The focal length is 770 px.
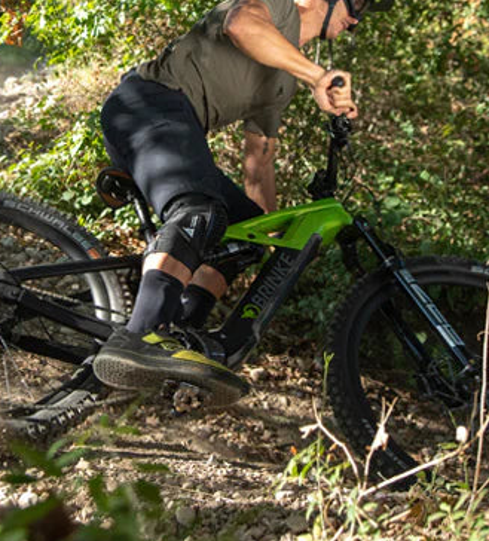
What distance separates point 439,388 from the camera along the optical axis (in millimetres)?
3390

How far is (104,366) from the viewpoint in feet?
9.37

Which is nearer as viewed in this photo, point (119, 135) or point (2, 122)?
point (119, 135)

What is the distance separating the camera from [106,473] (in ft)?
9.98

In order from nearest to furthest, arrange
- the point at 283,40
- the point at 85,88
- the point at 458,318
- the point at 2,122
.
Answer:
the point at 283,40 → the point at 458,318 → the point at 85,88 → the point at 2,122

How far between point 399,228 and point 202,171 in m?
2.06

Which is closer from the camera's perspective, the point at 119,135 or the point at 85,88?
the point at 119,135

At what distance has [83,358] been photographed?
3469mm

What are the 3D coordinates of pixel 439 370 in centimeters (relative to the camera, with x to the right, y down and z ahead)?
(84, 43, 340)

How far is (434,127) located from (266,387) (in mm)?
2379

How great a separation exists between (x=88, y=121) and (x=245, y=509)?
3.35m

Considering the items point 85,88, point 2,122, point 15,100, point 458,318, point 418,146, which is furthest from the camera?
point 15,100

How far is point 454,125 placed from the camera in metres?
5.46

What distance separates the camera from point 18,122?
7.69 meters

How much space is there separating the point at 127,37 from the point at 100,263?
8.68 ft

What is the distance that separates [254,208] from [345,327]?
2.26ft

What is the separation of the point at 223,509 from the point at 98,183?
4.83 feet

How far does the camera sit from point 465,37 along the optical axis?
561 cm

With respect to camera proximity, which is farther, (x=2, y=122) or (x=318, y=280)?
(x=2, y=122)

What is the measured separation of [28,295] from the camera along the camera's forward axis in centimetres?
331

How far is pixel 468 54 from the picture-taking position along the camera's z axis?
557 centimetres

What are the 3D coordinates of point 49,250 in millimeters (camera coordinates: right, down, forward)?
(-1211, -129, 4793)

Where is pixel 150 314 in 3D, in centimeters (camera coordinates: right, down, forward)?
(-36, 16, 300)
